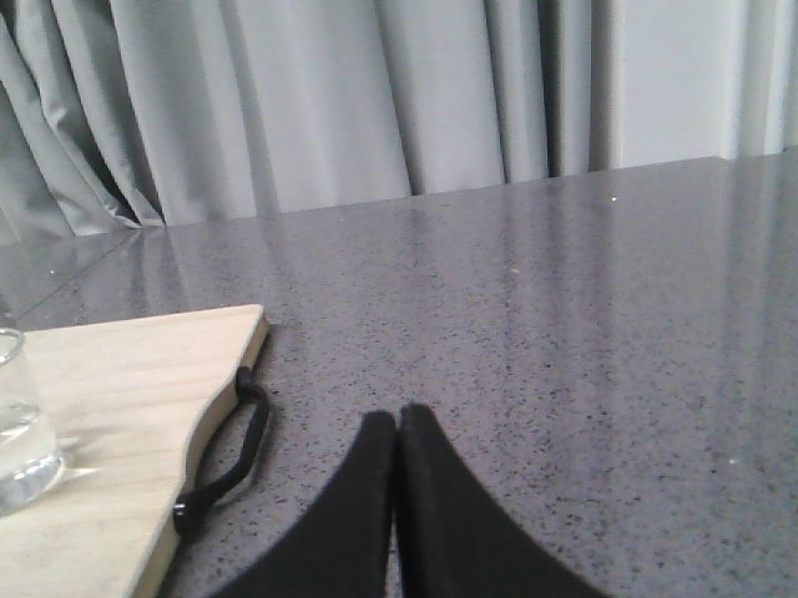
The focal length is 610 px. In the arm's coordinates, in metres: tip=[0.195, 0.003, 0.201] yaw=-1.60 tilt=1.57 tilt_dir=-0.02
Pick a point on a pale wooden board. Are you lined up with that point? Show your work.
Pale wooden board: at (140, 393)
Going straight down, the gripper lands: below the image
Offset right in the image ≈ -0.143 m
Offset up in the image ≈ 0.176 m
Image right, in the arm's axes = (cos(yaw), sin(yaw)) = (cos(-1.60), sin(-1.60)) = (-0.029, -1.000)
Image up, in the arm's axes = (-sin(yaw), cos(yaw)) = (1.000, -0.029)
Move = offset right × image right + offset up × image up = -0.143 × (-0.029, -1.000) + 0.176 × (1.000, -0.029) = (0.180, 0.138) m
Goal = tip + move = (0.195, 0.003) + (0.180, 0.138) = (0.375, 0.141) m
Length of the move = √(0.180² + 0.138²) = 0.227 m
Lined up (within 0.02 m)? 0.227 ≥ 0.02, so no
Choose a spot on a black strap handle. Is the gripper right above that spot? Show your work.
Black strap handle: at (192, 505)
Going straight down, the gripper lands: below the image
Offset right in the image ≈ -0.091 m
Offset up in the image ≈ 0.092 m
Image right, in the arm's axes = (cos(yaw), sin(yaw)) = (cos(-1.60), sin(-1.60)) = (-0.029, -1.000)
Image up, in the arm's axes = (-sin(yaw), cos(yaw)) = (1.000, -0.029)
Move = offset right × image right + offset up × image up = -0.091 × (-0.029, -1.000) + 0.092 × (1.000, -0.029) = (0.095, 0.088) m
Goal = tip + move = (0.195, 0.003) + (0.095, 0.088) = (0.290, 0.091) m
Length of the move = √(0.095² + 0.088²) = 0.129 m
Lined up (within 0.02 m)? 0.129 ≥ 0.02, so no
